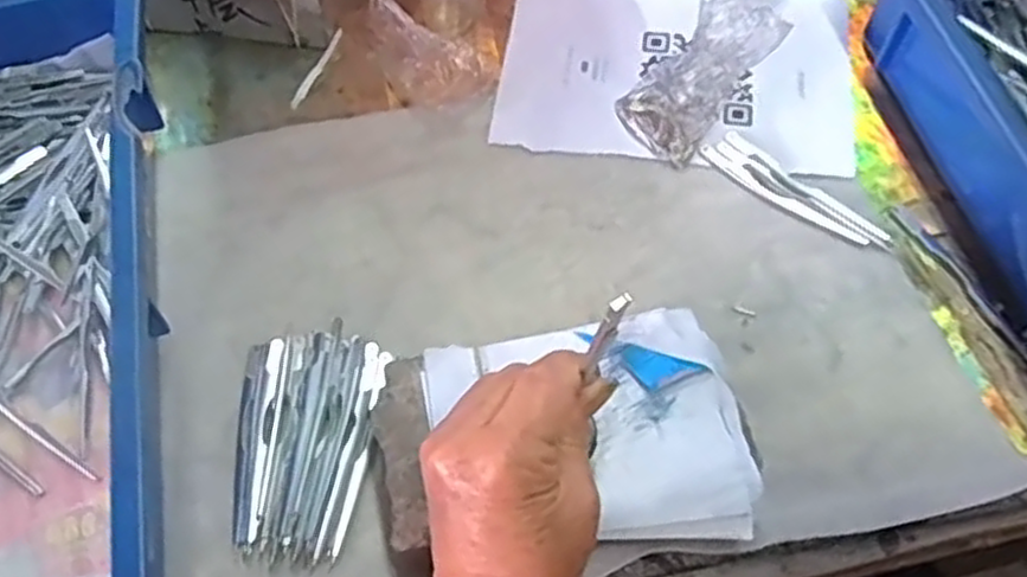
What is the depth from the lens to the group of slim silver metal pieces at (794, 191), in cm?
48.1
